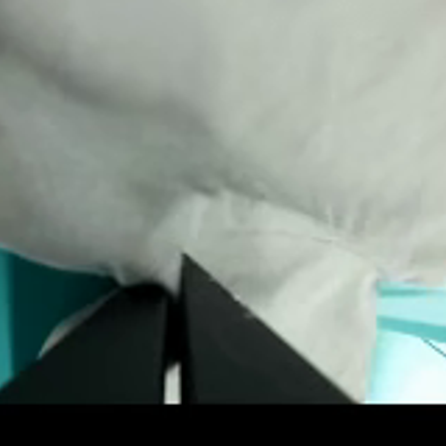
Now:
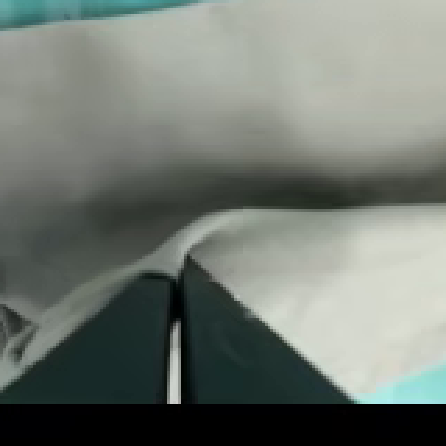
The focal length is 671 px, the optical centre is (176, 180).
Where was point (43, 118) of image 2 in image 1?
out of view
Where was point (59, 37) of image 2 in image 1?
out of view
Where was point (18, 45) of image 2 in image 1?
out of view
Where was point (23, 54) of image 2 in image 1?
out of view
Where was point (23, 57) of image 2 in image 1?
out of view
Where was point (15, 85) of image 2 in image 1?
out of view
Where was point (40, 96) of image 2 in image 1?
out of view
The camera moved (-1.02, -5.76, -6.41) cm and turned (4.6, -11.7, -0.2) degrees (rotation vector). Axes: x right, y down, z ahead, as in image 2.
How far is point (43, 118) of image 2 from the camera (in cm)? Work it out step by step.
In image 1: out of view, so can't triangulate
Estimated depth ~ 17.9 cm
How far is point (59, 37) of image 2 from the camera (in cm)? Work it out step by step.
In image 1: out of view, so can't triangulate
Estimated depth ~ 17.5 cm
